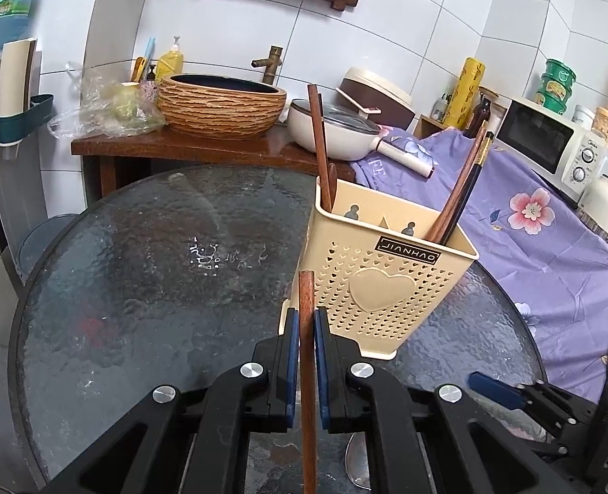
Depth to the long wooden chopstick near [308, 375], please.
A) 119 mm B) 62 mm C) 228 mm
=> A
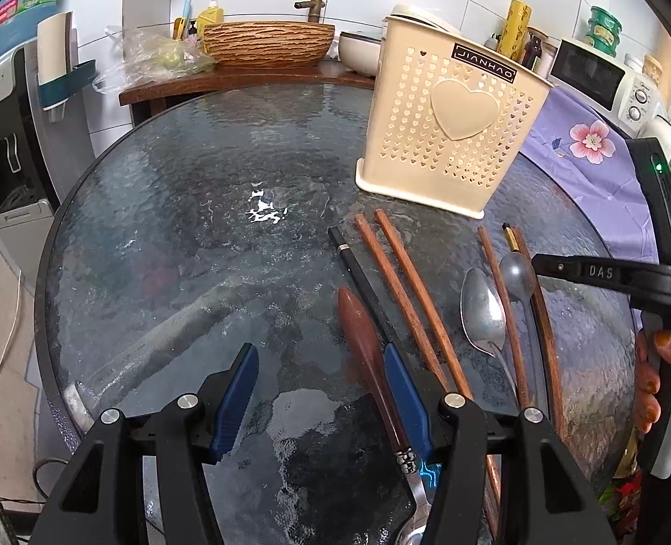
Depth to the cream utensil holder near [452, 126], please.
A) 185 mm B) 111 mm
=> A
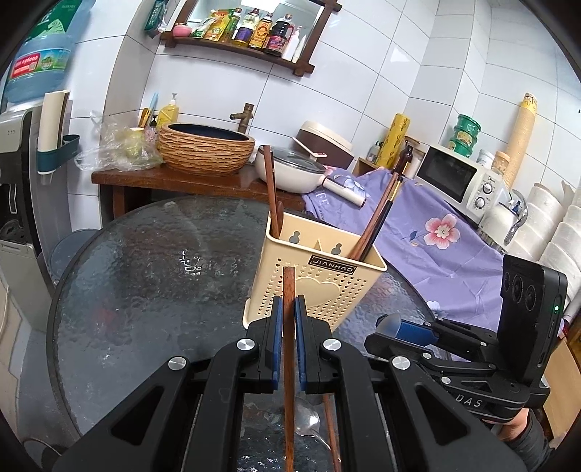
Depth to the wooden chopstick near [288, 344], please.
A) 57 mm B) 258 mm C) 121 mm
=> C
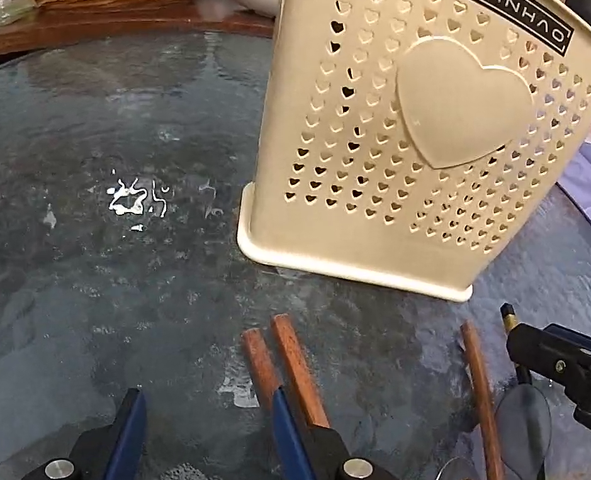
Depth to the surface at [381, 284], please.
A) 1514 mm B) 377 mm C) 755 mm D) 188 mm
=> D
